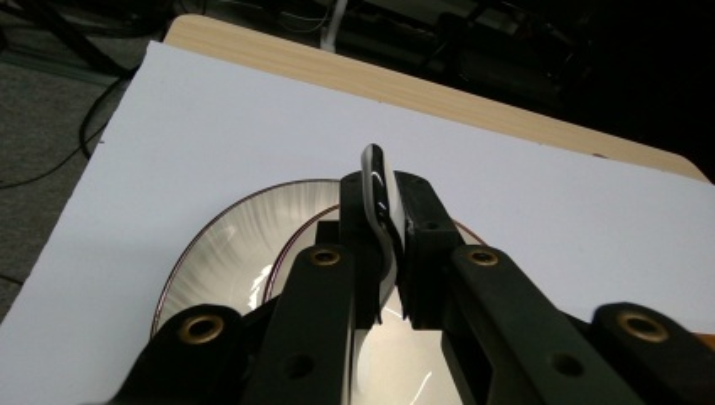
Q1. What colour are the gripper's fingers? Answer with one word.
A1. Black

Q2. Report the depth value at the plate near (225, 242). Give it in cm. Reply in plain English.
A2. The distance between the camera and the plate near (225, 242) comes out to 18.3 cm.

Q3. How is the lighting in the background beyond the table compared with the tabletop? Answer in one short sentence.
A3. The background is much darker than the tabletop.

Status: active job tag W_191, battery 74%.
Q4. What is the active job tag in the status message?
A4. W_191

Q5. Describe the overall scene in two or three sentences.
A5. A black two-fingered gripper holds a thin, curved object with white and dark parts above some round, dark-rimmed dishes. The dishes rest on a white sheet covering a table with a light wooden edge. Cables and a dim floor area are visible in the background.

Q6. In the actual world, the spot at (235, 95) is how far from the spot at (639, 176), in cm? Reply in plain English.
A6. Taking depth into account, the spot at (235, 95) and the spot at (639, 176) are 46.8 cm apart.

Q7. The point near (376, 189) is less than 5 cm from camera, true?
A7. no

